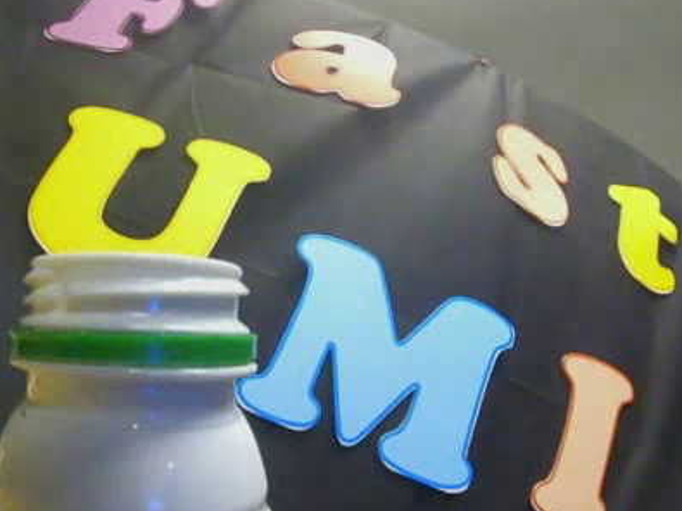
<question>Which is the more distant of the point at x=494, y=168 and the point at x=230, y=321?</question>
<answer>That's the point at x=494, y=168.</answer>
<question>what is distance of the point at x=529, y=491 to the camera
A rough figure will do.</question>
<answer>It's about 70 cm away.</answer>
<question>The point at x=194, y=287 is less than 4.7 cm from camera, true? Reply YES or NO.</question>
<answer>NO.</answer>
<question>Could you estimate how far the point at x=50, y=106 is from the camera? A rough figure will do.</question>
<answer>Looks like 89 cm.</answer>
